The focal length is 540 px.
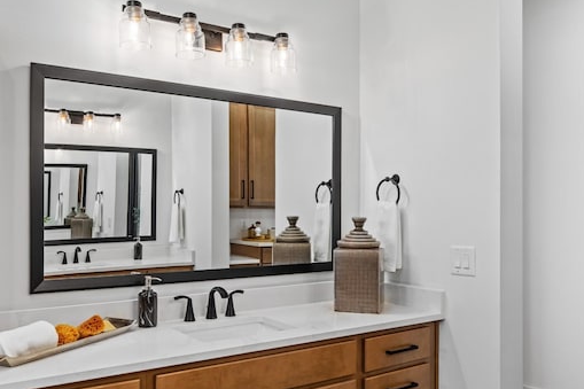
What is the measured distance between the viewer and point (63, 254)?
1957 millimetres

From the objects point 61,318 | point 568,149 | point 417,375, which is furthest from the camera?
point 568,149

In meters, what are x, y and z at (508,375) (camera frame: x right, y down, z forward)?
(0.90, 0.75, 2.23)

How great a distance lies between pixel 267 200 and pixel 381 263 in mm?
594

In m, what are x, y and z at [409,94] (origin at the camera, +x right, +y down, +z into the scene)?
(0.56, -0.48, 2.61)

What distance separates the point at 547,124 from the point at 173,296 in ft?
8.25

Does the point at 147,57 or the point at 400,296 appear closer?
the point at 147,57

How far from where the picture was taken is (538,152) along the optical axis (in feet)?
11.2

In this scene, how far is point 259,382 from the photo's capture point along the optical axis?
1811mm

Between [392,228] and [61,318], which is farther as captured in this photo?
[392,228]

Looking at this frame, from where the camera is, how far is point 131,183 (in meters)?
2.13

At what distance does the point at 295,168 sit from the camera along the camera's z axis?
8.52 feet

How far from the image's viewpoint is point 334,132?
273 cm

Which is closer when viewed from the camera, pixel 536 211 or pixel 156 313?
pixel 156 313

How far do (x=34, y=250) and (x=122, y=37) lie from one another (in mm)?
873

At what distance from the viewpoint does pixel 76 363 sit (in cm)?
152

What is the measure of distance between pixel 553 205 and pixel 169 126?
2383 millimetres

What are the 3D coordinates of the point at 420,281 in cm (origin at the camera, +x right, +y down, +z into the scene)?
(60, 41, 251)

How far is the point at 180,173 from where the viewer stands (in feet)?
7.35

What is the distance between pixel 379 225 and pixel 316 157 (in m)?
0.46

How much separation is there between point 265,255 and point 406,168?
797 mm

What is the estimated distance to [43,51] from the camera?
1.94 m

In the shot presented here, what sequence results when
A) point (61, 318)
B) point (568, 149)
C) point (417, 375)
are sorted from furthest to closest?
1. point (568, 149)
2. point (417, 375)
3. point (61, 318)
